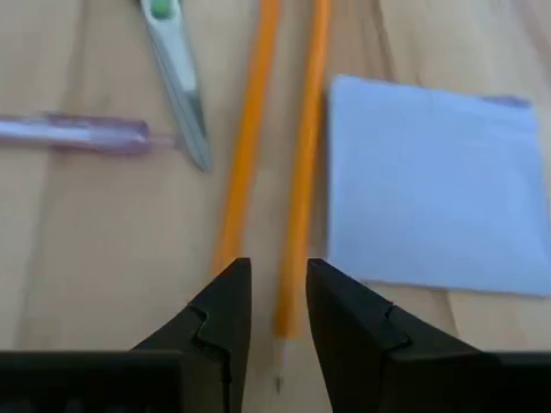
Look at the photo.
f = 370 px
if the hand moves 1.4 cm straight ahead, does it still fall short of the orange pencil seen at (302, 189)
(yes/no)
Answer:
yes
